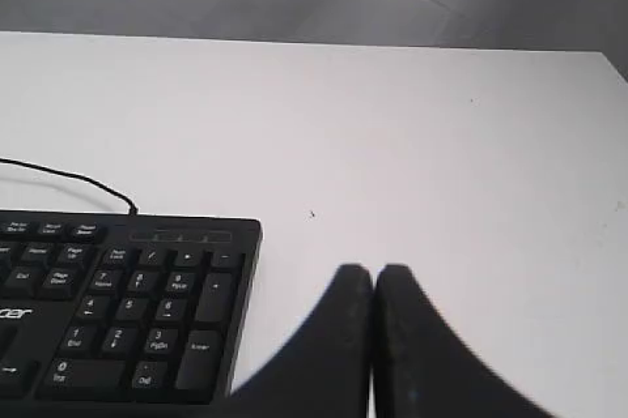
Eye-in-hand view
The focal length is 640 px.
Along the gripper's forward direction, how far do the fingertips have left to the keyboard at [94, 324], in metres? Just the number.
0.168

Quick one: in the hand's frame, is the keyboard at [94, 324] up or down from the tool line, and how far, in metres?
down 0.109

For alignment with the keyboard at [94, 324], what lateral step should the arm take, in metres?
left 0.130

